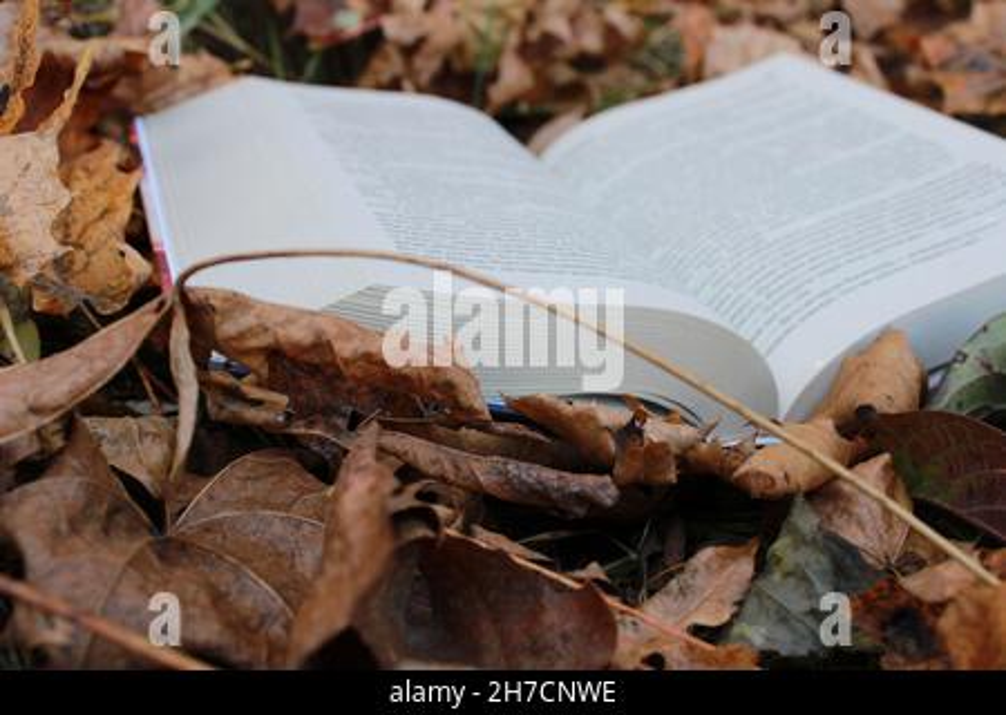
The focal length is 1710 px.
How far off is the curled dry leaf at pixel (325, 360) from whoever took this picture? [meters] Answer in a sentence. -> Measured from the camera, the curled dry leaf at pixel (325, 360) is 0.401 meters away.
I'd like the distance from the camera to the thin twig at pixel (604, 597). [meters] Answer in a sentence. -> The thin twig at pixel (604, 597) has a depth from the camera of 0.345 meters.
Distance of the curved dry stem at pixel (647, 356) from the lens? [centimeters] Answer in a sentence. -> In this image, the depth of the curved dry stem at pixel (647, 356) is roughly 37.1 centimeters.
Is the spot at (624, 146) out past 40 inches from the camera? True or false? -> False.
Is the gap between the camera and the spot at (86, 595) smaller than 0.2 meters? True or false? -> False.
